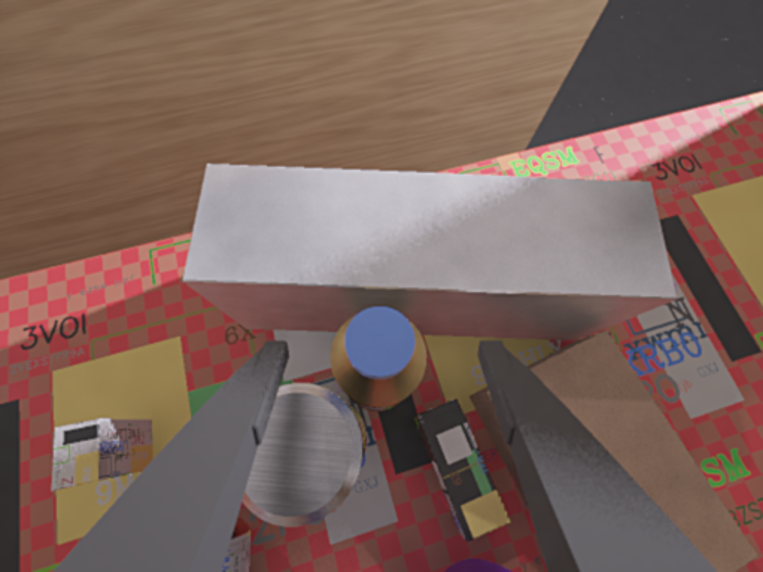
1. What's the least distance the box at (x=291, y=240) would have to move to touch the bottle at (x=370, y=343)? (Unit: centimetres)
About 0.7 centimetres.
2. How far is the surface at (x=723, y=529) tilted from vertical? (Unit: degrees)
About 90°.
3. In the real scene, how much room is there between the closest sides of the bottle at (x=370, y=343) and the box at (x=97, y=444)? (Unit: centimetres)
About 13.8 centimetres.
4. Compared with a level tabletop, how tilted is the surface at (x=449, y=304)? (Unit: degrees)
About 90°.
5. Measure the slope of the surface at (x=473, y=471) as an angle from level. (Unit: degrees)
About 0°.
